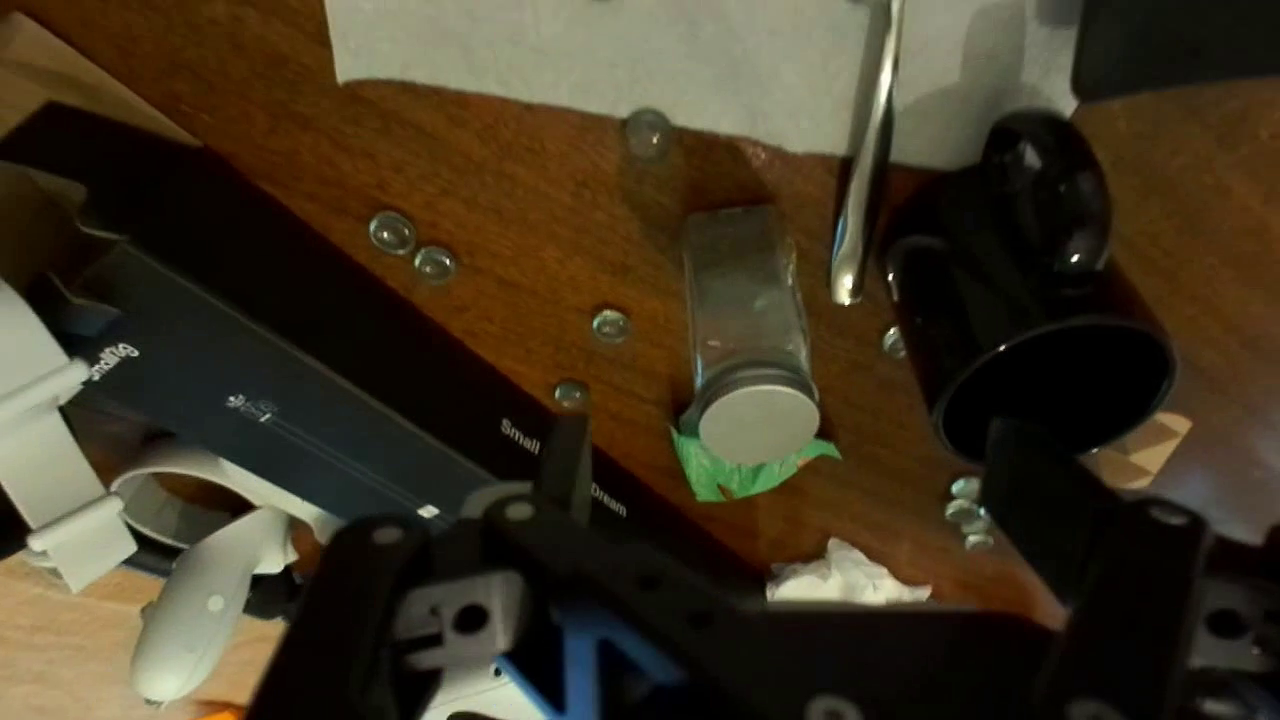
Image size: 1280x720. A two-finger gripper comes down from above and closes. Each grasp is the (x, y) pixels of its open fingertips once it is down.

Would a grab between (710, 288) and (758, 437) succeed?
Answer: Yes

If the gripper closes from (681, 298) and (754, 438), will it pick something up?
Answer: Yes

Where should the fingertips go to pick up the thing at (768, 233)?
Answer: [[652, 326], [846, 392]]

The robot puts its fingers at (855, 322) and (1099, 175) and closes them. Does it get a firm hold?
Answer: No

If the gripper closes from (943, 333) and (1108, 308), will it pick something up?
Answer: No

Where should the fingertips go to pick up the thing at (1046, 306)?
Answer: [[893, 372], [1136, 256]]

